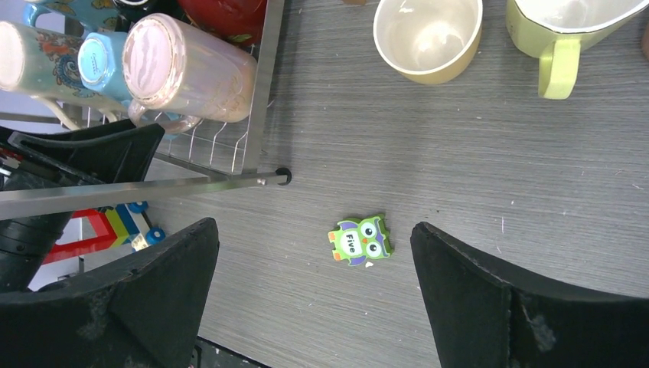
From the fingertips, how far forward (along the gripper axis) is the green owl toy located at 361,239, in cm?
11.9cm
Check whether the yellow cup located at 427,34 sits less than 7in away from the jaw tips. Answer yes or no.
No
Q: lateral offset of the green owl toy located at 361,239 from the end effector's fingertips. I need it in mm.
Right 51mm
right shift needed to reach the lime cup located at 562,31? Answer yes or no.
Yes
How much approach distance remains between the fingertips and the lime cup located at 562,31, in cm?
12.9cm
